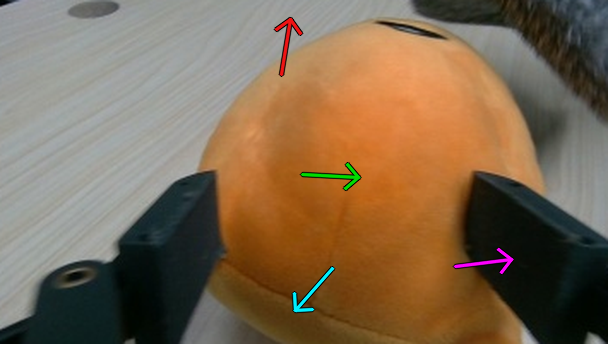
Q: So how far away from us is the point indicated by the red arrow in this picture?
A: It's roughly 38.5cm from the lens.
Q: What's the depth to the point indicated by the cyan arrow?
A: It's about 9.2cm away.
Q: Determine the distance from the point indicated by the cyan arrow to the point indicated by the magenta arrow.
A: They're about 5.1cm apart.
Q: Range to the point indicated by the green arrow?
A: It's 8.8cm away.
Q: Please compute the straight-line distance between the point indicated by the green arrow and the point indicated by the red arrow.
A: Just about 33.8cm.
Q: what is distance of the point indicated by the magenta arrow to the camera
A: I'd say 7.7cm.
